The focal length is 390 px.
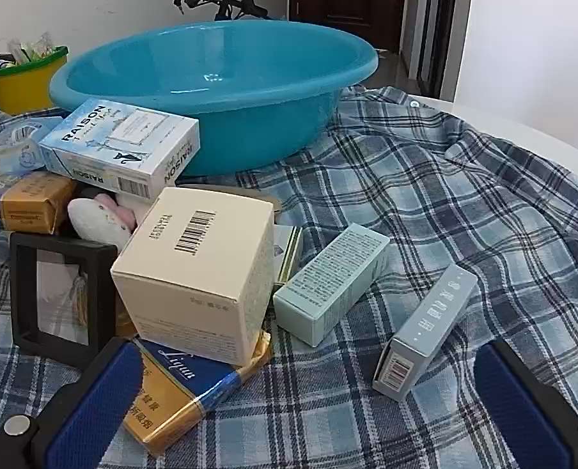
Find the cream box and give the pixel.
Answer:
(195, 273)

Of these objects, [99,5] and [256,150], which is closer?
[256,150]

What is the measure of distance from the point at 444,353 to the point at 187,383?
0.456 ft

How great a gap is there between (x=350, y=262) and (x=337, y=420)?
89 mm

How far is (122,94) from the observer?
446 mm

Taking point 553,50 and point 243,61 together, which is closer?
point 243,61

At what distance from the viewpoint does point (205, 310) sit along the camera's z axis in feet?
0.504

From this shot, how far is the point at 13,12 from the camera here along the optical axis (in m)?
0.697

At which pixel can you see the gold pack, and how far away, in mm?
[7, 200], 179 mm

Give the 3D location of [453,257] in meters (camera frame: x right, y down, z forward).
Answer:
(0.120, 0.017, 0.271)

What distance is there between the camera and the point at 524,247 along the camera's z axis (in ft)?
0.875

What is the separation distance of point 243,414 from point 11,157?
0.224 metres

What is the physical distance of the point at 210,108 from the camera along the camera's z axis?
0.252 metres

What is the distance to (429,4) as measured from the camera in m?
2.661

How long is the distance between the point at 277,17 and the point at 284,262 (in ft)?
12.346

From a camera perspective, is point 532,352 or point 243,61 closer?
point 532,352

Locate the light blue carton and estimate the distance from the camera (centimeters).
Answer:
(122, 146), 20.2 centimeters

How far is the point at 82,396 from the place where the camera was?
0.240ft

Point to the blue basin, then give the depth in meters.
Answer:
(211, 82), 0.518 meters

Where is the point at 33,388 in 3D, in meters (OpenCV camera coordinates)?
(-0.148, 0.088, 0.179)

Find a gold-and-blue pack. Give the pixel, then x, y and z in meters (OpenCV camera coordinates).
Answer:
(179, 395), at (-0.051, 0.075, 0.168)

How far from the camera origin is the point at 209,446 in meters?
0.167
